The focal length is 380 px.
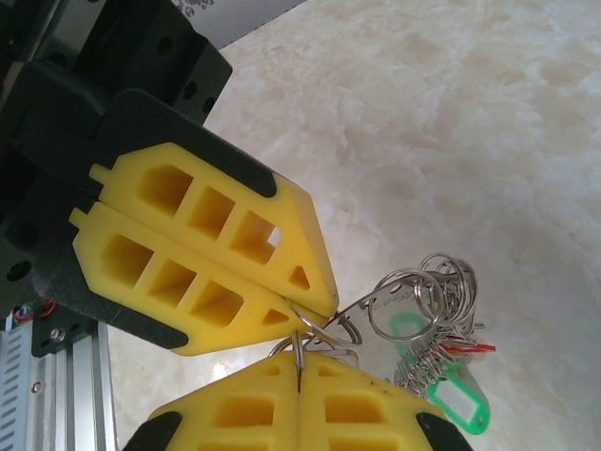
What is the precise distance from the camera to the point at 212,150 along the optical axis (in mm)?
83

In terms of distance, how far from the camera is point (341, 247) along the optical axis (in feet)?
1.086

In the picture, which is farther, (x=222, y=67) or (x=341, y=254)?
(x=341, y=254)

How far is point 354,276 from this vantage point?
31.4cm

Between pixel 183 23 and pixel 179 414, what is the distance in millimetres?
105

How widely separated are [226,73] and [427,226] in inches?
9.08

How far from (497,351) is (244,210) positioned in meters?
0.240

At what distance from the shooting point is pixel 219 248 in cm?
8.7

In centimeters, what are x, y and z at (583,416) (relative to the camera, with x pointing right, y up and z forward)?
(17.0, -11.5, 22.2)

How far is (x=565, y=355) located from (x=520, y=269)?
6.3 centimetres

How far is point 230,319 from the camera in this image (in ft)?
0.304

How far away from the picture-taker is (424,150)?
35.6cm

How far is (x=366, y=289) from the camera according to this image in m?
0.305

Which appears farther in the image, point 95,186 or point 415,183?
point 415,183

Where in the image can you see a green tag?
(453, 405)

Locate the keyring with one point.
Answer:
(422,303)

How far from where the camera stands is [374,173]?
1.185 ft

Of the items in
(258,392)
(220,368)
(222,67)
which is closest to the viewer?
(258,392)

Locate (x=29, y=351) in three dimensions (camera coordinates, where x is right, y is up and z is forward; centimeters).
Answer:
(-28.0, -13.0, 37.8)
